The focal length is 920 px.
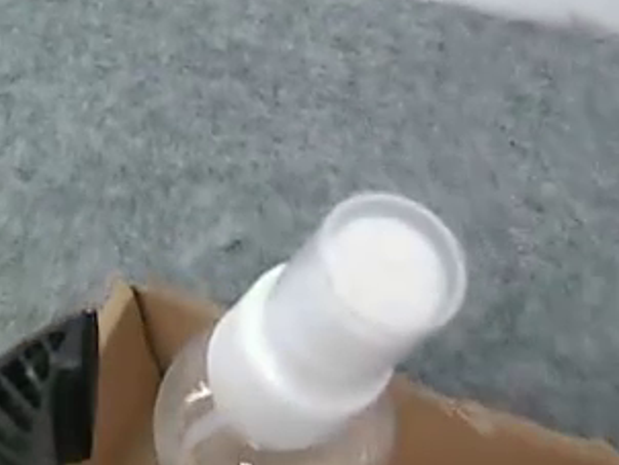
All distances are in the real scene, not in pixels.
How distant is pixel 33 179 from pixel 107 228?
0.04 meters

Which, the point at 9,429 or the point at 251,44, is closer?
the point at 9,429

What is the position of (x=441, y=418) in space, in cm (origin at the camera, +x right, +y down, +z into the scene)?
(3.8, 5.4, 28.3)

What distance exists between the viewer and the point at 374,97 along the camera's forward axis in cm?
40.3

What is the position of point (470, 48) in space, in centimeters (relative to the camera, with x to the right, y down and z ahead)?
(7.2, -8.3, 42.3)

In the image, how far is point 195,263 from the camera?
1.139ft

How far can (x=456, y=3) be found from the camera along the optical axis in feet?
1.49

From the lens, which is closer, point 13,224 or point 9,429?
point 9,429

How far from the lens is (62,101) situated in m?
0.38

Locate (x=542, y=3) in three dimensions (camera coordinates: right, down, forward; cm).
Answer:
(10.9, -10.8, 44.5)

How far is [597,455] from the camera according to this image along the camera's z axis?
26.8 cm

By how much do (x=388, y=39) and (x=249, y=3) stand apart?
0.07 m

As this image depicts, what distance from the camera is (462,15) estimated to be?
0.43 m

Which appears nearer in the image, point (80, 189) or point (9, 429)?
point (9, 429)

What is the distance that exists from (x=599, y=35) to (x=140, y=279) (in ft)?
0.80

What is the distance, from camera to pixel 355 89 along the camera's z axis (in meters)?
0.41

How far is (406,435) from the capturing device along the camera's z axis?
29.6 cm

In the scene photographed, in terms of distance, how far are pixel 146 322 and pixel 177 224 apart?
0.08 metres

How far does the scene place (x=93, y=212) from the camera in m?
0.35

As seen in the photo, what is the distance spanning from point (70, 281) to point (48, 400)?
23.2 centimetres

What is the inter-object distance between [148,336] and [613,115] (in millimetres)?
230
